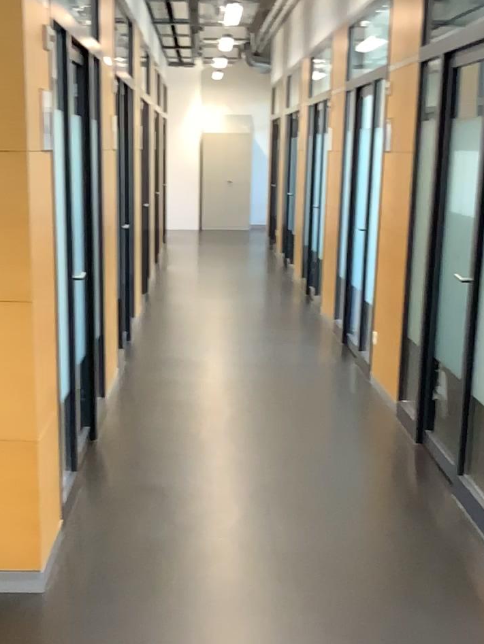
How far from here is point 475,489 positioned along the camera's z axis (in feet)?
15.0

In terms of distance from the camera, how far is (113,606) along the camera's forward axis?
3771 mm

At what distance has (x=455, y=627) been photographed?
367 centimetres

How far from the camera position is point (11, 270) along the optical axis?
370 cm

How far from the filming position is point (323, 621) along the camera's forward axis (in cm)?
368
